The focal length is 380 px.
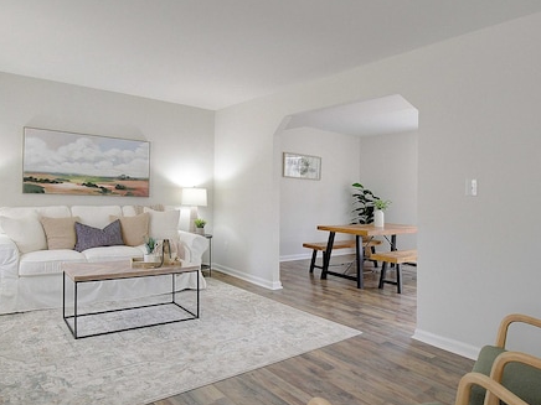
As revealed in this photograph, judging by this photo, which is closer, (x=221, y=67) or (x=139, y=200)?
(x=221, y=67)

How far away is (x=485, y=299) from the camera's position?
3.06 meters

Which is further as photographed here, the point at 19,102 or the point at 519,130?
the point at 19,102

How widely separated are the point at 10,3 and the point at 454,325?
4.09 metres

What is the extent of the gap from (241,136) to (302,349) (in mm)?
3198

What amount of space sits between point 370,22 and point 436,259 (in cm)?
195

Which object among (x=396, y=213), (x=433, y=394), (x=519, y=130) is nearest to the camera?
(x=433, y=394)

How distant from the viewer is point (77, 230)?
13.2ft

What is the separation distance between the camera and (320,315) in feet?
12.6

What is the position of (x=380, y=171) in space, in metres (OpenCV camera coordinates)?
(2.09, -0.62, 7.70)

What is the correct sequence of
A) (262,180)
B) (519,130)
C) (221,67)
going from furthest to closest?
(262,180), (221,67), (519,130)

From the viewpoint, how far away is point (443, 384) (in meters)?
2.59

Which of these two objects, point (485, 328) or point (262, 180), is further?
point (262, 180)

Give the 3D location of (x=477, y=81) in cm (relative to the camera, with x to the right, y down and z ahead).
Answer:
(154, -93, 306)

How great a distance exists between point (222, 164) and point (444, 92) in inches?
127

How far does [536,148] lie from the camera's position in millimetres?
2829

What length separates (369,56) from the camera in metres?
3.54

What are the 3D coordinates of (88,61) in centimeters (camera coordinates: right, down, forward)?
(-184, -143, 358)

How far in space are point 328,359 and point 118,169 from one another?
11.5ft

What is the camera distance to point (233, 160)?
5.44 metres

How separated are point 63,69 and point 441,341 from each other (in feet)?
14.6

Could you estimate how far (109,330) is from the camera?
121 inches

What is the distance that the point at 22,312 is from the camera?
3332 millimetres
